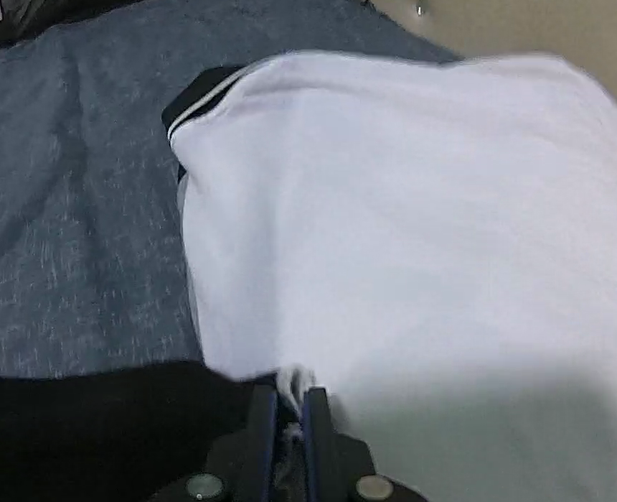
Measured from the camera, the spot at [16, 477] is 173 millimetres away.
Of the spot at [406, 365] and the spot at [86, 94], the camera is farther from the spot at [86, 94].
Of the spot at [306, 164] and the spot at [55, 1], the one in front from the camera's view is the spot at [306, 164].
The spot at [16, 477] and the spot at [406, 365] sit about 208 millimetres from each other.
The spot at [419, 184] has a depth from the camera of 173 millimetres.
Between the spot at [77, 488] and the spot at [86, 94], the distance is 438 millimetres.
By my estimate, the spot at [77, 488] is 173 millimetres from the camera.
